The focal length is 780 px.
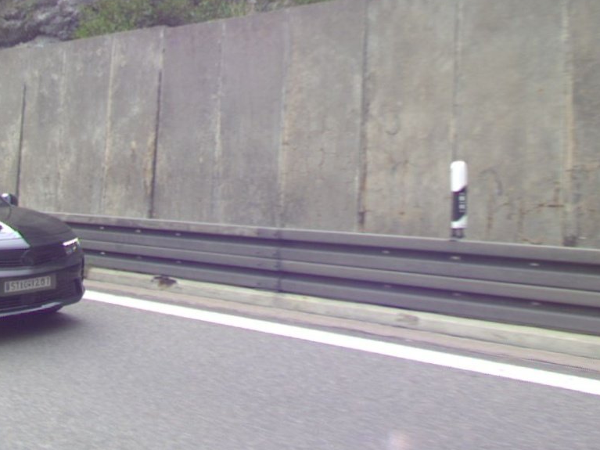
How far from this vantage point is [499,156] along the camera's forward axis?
7.08 m

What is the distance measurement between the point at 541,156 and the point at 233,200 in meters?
3.48

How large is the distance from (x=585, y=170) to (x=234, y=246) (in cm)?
343

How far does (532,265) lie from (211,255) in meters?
3.33

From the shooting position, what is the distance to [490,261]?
6634 mm

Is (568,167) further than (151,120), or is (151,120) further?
(151,120)

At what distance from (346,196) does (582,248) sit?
2.33 metres

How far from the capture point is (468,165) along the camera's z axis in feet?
23.6

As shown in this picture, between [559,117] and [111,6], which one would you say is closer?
[559,117]

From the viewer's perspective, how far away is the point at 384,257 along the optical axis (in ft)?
23.6

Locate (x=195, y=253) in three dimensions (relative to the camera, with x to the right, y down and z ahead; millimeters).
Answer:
(-1150, 303, 8557)

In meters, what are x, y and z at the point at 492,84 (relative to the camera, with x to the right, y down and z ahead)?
(1.72, -1.23, 7.12)

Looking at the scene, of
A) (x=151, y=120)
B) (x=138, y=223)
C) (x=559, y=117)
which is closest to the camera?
(x=559, y=117)

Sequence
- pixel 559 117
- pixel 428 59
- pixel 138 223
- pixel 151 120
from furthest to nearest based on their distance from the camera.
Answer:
pixel 151 120 > pixel 138 223 > pixel 428 59 > pixel 559 117

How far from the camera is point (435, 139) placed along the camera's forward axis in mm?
7494

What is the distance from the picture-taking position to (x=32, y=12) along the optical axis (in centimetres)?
1570

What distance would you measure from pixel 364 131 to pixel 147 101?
3274mm

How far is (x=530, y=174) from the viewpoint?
6.91 meters

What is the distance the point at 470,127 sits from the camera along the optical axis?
7.24 metres

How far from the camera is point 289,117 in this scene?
8.47 metres

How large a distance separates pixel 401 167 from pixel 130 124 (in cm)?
405

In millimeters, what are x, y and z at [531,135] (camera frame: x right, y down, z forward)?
(1986, -758, 6935)

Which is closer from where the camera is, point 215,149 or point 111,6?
point 215,149
